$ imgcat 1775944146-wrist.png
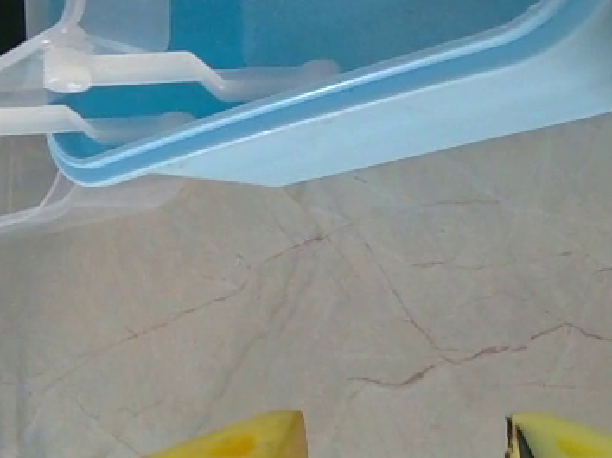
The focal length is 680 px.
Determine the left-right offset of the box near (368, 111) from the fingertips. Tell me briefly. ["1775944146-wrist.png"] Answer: About 0.7 centimeters left.
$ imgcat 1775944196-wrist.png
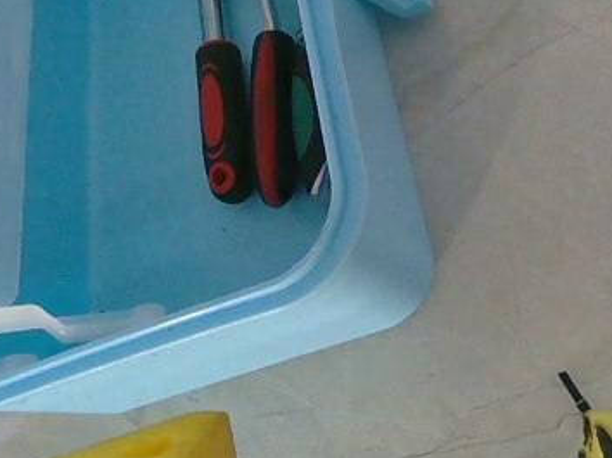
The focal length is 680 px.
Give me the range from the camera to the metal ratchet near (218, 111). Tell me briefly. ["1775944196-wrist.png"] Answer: Maybe 24.7 centimeters.
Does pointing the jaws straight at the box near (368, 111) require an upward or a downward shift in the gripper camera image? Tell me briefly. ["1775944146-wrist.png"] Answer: Up.
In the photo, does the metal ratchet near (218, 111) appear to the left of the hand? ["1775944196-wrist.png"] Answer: Yes
